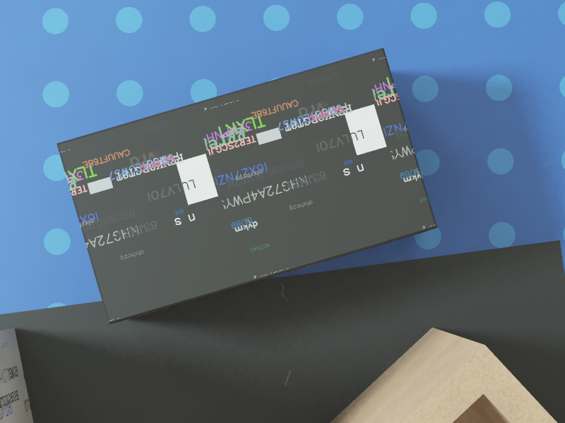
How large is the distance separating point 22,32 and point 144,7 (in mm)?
53

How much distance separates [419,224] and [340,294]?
7.8 centimetres

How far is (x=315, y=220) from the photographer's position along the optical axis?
0.59 meters

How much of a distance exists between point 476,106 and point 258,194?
0.12 m

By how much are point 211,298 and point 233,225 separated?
0.07 metres

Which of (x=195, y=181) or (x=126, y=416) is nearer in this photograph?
(x=195, y=181)

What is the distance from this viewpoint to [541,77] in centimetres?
65.7

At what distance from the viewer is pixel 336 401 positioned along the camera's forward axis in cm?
65.0

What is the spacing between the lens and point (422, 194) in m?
0.59

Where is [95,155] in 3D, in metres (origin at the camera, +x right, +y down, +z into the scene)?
(-0.072, -0.022, 0.588)

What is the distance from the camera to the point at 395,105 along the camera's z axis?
0.59 metres

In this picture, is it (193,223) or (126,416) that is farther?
(126,416)

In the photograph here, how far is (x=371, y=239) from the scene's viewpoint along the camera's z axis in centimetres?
58.6

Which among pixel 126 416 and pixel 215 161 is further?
pixel 126 416

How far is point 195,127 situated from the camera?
588 mm

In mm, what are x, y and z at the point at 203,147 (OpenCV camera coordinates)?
(-30, -25, 588)

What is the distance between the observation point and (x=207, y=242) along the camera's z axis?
586 mm

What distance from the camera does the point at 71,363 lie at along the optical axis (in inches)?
25.62

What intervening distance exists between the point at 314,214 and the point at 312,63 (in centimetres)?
9.6

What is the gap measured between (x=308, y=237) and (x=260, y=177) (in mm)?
30

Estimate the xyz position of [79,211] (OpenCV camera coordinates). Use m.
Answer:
(-0.078, 0.000, 0.587)
